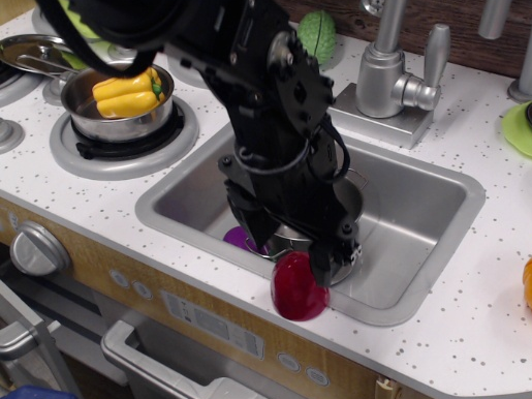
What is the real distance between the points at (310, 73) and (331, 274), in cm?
13.3
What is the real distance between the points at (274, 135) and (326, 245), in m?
0.09
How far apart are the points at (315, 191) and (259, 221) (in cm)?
6.2
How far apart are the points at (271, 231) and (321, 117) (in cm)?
13.1
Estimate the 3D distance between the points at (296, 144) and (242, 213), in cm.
8.6
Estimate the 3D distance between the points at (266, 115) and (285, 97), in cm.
2.1
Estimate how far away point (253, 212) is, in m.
0.40
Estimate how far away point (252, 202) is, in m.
0.39
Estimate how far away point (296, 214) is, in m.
0.36
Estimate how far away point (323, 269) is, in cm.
37.5
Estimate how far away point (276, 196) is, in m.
0.35
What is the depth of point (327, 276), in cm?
38.4
